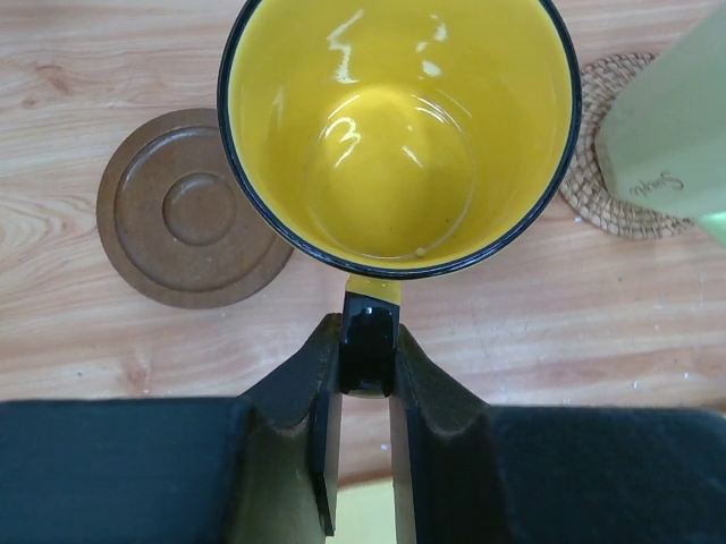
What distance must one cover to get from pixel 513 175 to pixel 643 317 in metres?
0.170

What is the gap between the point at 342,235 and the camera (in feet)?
0.536

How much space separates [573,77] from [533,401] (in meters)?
0.186

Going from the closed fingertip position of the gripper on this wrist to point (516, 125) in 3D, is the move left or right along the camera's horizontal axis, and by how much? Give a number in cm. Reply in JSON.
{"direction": "right", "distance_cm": 4.3}

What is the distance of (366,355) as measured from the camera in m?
0.119

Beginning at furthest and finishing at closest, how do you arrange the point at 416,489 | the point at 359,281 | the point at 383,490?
1. the point at 383,490
2. the point at 359,281
3. the point at 416,489

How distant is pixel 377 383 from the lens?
0.398 ft

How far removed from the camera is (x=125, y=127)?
24.9 centimetres

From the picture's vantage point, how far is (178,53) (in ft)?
0.826

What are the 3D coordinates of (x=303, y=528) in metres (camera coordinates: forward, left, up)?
(0.074, 0.011, -0.043)

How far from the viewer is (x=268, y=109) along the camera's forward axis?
0.416 feet

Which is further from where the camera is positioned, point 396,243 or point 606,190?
point 606,190

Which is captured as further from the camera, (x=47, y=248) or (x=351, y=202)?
(x=47, y=248)

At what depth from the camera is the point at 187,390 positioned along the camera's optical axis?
0.242 metres

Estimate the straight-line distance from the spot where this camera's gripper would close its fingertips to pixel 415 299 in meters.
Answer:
0.100

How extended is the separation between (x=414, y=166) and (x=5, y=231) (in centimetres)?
23.6

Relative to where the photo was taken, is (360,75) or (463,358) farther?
(463,358)

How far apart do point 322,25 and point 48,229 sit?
0.694ft

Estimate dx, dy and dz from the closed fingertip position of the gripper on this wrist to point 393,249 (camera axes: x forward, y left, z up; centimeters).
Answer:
(1.4, -0.9, 2.8)

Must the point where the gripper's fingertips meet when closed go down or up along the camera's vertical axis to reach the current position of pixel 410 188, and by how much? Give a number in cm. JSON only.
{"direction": "up", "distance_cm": 5.1}

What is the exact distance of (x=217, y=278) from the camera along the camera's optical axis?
0.778 ft

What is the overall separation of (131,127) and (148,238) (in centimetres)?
6.7

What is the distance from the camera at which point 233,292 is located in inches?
9.29

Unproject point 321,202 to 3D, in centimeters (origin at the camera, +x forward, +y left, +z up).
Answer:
(16.1, 1.8, 2.7)

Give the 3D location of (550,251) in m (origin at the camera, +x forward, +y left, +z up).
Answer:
(0.248, -0.101, 0.014)

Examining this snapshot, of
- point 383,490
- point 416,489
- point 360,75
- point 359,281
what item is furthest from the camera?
point 383,490

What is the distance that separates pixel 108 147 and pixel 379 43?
187 mm
